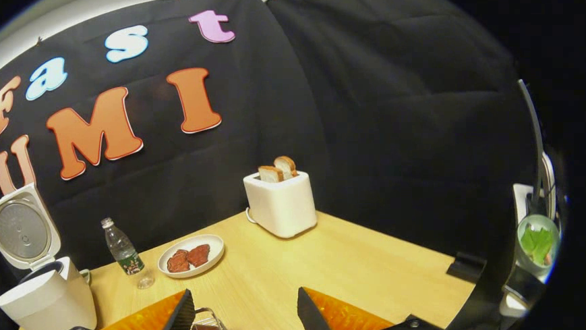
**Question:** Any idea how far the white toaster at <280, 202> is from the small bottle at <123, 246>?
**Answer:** approx. 38.4 centimeters

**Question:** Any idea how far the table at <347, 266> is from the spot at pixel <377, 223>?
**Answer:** approx. 55.6 centimeters

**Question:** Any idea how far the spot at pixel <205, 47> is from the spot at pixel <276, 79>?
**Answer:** approx. 34.1 centimeters

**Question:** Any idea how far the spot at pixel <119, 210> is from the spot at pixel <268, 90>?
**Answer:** approx. 79.4 centimeters

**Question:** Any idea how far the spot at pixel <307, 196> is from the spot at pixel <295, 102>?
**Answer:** approx. 59.3 centimeters

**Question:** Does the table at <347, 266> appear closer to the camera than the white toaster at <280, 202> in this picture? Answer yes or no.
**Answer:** yes

